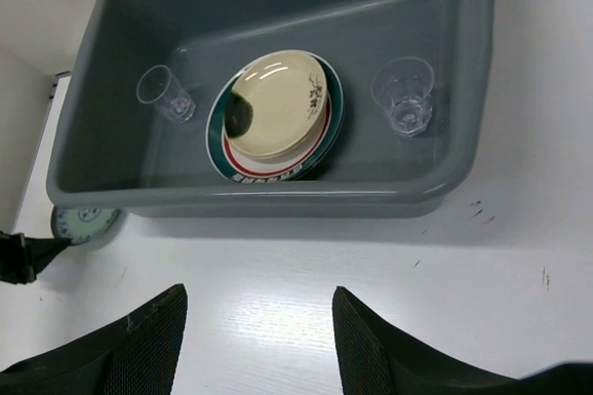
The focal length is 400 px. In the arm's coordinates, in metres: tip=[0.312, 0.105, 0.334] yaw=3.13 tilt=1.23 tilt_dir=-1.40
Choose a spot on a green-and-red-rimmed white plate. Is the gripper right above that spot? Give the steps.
Green-and-red-rimmed white plate: at (238, 168)
Going straight down, the gripper lands at: (404, 347)
Offset right in the picture ≈ -0.191 m
Offset up in the picture ≈ 0.237 m
Picture right, in the arm's axes = (cos(yaw), sin(yaw)) = (cos(3.13), sin(3.13)) = (-1.000, 0.012)
Picture up, in the arm's axes = (-sin(yaw), cos(yaw)) = (-0.012, -1.000)
Move = offset right × picture right + offset up × picture up = -0.191 × (-1.000, 0.012) + 0.237 × (-0.012, -1.000) = (0.188, -0.239) m
Goal = tip + move = (0.312, 0.105) + (0.188, -0.239) = (0.500, -0.134) m
Length of the move = √(0.188² + (-0.239)²) = 0.304 m
Lined up (within 0.02 m)? 0.304 ≥ 0.02, so no
